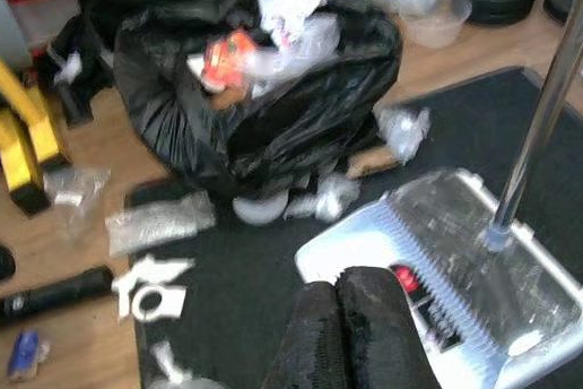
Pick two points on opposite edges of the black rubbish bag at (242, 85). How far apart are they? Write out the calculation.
True size: about 48.7 cm
Edge pixels: (136, 130), (393, 23)
Apparent size = sqrt((393 - 136)^2 + (130 - 23)^2) = 278 px
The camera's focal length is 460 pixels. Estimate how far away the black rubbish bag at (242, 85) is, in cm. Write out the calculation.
Depth = focal length * true size / apparent size = 460 * 48.7 / 278 = 80.6 cm
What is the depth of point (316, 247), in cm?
55.9
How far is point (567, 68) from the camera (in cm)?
35.2
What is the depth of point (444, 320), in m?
0.479
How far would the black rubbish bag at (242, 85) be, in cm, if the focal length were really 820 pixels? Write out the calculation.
Depth = focal length * true size / apparent size = 820 * 48.7 / 278 = 143.6 cm
